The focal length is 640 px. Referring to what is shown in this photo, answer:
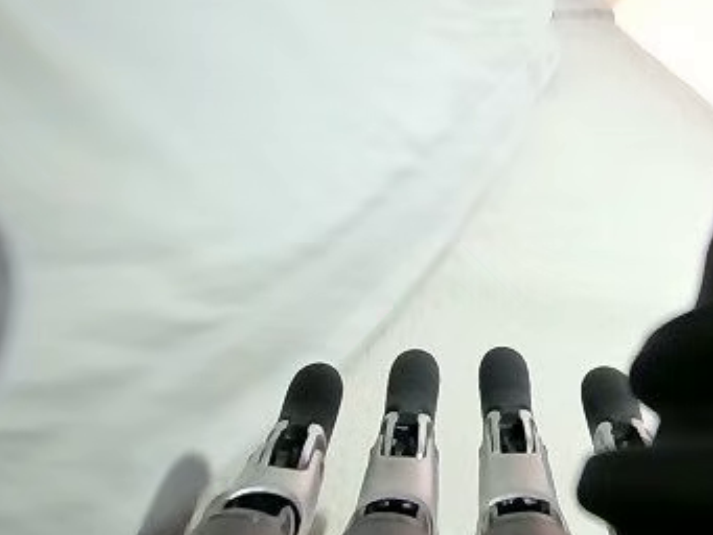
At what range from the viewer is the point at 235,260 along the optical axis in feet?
0.926

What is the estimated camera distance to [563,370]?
12.60 inches

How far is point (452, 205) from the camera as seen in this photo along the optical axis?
0.359m

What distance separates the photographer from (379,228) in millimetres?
325

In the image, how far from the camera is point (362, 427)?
27.0 centimetres

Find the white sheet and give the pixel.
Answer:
(168, 126)

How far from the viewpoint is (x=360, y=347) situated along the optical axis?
290mm

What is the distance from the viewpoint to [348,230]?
314mm

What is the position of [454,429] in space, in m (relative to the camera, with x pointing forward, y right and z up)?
(0.278, 0.043, -0.069)

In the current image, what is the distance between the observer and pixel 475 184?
1.243ft
